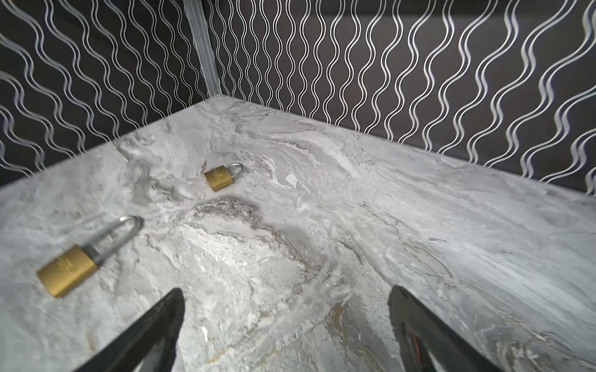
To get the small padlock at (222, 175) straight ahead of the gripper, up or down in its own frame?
Move down.
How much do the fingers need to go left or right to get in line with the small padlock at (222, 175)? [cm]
It comes to 11.3 cm to the left.
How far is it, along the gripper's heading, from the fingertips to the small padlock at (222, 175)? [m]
Approx. 0.282 m.
